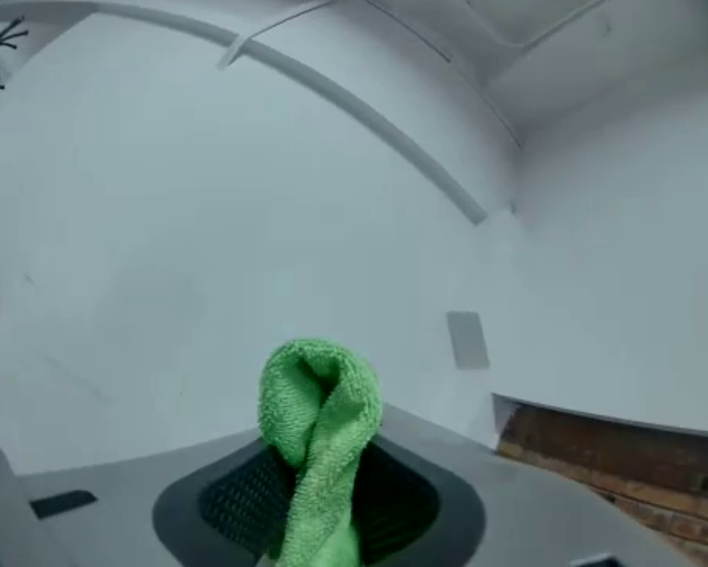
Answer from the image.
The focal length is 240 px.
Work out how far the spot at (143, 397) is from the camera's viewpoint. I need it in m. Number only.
0.414
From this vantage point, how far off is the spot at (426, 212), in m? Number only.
0.936
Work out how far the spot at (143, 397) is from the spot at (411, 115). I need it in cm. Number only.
138.1
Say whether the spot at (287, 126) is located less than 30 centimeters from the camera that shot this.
no
